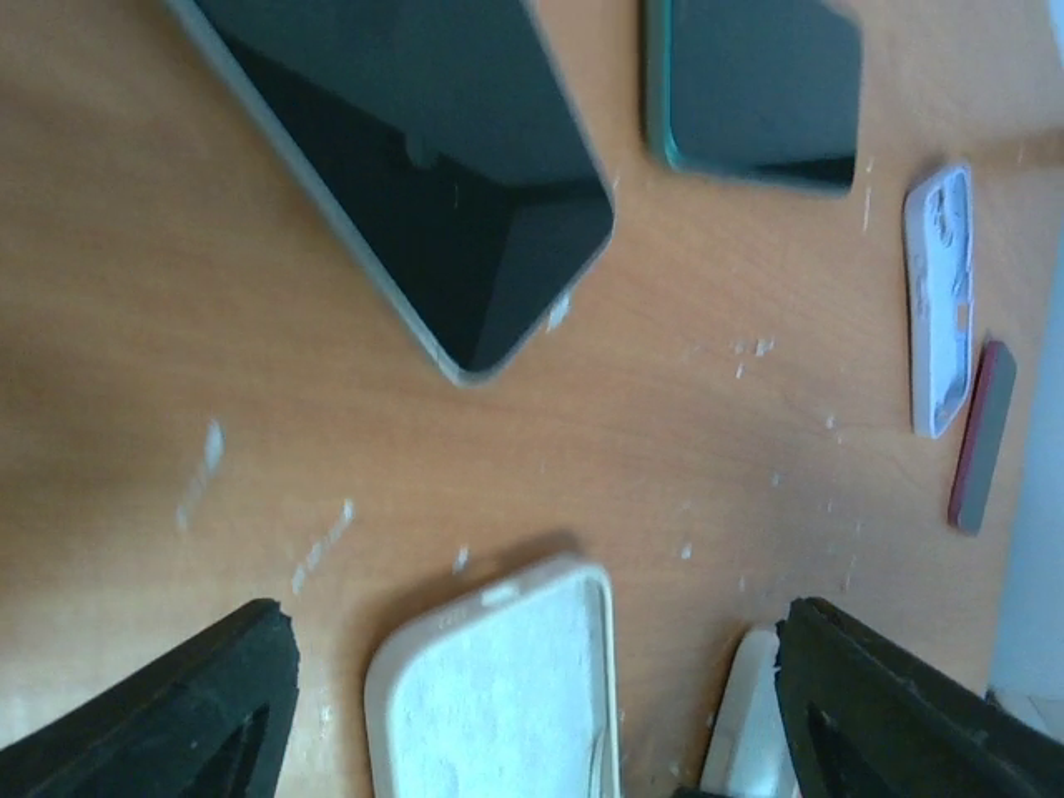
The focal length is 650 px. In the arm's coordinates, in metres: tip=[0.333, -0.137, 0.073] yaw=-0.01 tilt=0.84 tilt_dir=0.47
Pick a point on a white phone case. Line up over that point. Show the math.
White phone case: at (499, 699)
Spot straight below the gripper: (334, 546)
Error right in the image: about 0.046 m
Error up in the image: about -0.052 m
Image right, in the arm's axes = (cos(yaw), sin(yaw)) = (cos(-0.01), sin(-0.01)) = (1.000, -0.010)
Image up, in the arm's axes = (-sin(yaw), cos(yaw)) = (0.010, 1.000)
Move = error right * image right + error up * image up = 0.046 * (1.000, -0.010) + (-0.052) * (0.010, 1.000) = (0.045, -0.052) m
Goal = tip + move = (0.333, -0.137) + (0.045, -0.052) = (0.378, -0.189) m
Length of the move = sqrt(0.045^2 + (-0.052)^2) = 0.069 m
Lined up before moving (within 0.02 m)? 0.069 >= 0.02, so no
